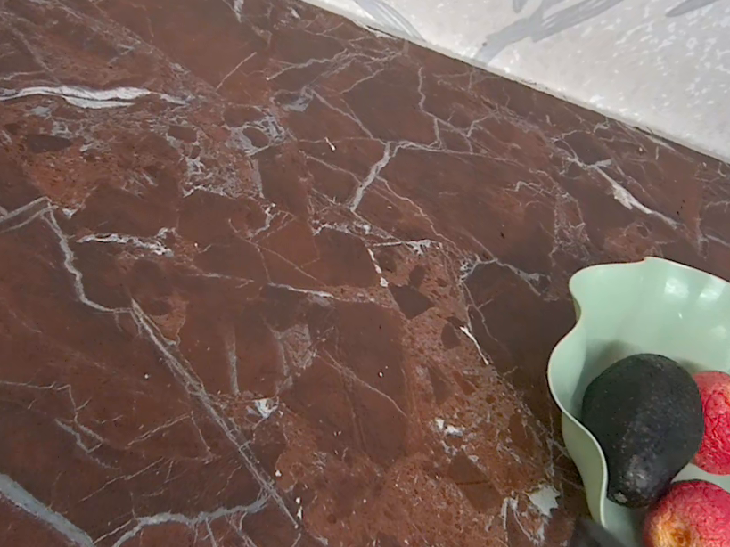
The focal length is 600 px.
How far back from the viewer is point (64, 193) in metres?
0.336

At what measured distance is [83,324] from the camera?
1.003 ft

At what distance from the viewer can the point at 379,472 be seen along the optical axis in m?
0.344

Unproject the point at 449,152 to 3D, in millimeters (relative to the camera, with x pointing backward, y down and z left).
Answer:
(-506, -94, -66)

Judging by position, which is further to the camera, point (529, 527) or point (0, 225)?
point (529, 527)

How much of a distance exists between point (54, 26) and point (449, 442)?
373 millimetres

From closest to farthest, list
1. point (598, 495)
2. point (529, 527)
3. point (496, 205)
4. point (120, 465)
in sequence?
point (120, 465) → point (598, 495) → point (529, 527) → point (496, 205)

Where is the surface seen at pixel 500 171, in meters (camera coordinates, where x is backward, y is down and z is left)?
(-0.520, -0.081, -0.108)

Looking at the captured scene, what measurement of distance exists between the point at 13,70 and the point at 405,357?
1.019ft

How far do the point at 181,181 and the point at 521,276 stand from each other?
256mm

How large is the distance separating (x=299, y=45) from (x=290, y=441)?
1.023 feet

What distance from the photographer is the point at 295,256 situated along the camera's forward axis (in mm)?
388

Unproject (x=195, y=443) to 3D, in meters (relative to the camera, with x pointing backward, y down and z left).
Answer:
(-0.306, 0.081, 0.088)

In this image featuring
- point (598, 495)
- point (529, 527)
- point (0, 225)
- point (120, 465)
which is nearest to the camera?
point (120, 465)

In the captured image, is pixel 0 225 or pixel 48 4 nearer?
pixel 0 225

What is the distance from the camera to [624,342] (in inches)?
17.24

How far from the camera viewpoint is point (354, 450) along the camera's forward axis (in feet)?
1.127

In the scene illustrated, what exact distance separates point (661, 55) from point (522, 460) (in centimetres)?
43.3

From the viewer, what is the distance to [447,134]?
0.517 metres

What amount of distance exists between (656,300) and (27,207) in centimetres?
40.3

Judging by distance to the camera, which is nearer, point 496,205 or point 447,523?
point 447,523

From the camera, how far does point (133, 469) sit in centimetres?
28.6

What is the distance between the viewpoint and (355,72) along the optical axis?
506 mm
